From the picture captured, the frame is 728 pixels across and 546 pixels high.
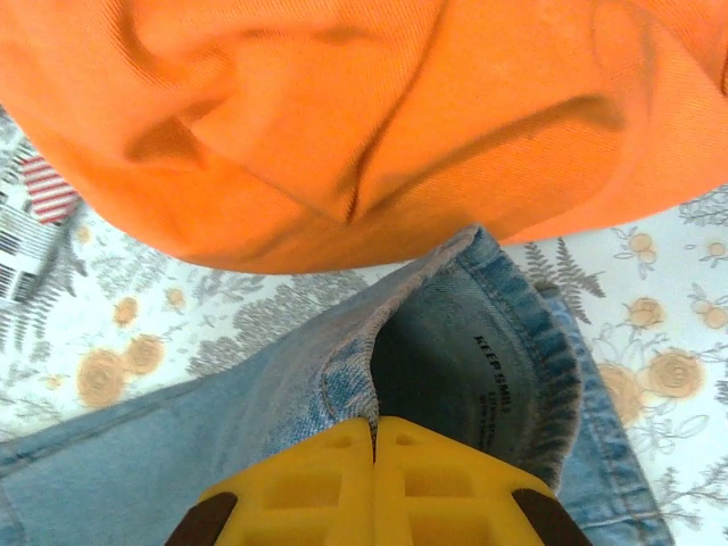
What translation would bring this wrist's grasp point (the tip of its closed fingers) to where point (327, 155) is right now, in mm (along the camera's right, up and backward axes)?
(-16, 80, -74)

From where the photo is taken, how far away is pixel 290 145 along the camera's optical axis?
16.9 cm

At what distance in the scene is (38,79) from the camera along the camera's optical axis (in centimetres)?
17.4

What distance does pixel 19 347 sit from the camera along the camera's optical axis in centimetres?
36.6

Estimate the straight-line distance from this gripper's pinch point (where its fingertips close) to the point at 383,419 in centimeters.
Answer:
0.8

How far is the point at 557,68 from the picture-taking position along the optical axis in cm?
14.5

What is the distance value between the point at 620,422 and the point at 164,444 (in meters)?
0.304

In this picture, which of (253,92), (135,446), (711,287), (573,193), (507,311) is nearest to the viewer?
(507,311)

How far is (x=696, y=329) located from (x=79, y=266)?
452 mm

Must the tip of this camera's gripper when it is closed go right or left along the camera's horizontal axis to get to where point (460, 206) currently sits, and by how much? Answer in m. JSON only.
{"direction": "right", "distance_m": 0.038}

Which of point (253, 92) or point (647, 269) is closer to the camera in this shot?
point (253, 92)

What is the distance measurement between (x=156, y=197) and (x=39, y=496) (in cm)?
27.6

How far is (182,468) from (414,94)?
11.45 inches

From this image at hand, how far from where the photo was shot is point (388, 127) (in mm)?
162

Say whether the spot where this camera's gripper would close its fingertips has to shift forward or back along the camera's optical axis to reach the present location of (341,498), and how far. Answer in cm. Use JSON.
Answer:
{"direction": "back", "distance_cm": 3.0}

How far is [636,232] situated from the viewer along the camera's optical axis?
0.282 metres

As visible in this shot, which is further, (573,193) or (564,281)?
(564,281)

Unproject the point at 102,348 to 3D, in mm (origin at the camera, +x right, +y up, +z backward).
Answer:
(-210, -60, -349)

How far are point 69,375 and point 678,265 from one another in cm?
44.7

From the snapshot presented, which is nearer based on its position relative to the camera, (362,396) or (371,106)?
(362,396)

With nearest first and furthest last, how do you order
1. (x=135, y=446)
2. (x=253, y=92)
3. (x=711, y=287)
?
(x=253, y=92) < (x=711, y=287) < (x=135, y=446)

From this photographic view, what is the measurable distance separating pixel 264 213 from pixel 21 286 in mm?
281

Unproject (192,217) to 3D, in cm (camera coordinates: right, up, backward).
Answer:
(-8.5, 2.7, -21.5)

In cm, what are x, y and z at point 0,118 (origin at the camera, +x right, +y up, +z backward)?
(-34.0, 14.3, -40.8)

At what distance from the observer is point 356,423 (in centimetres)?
8.6

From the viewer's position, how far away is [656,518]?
24.7 cm

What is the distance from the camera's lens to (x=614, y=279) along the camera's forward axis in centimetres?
28.0
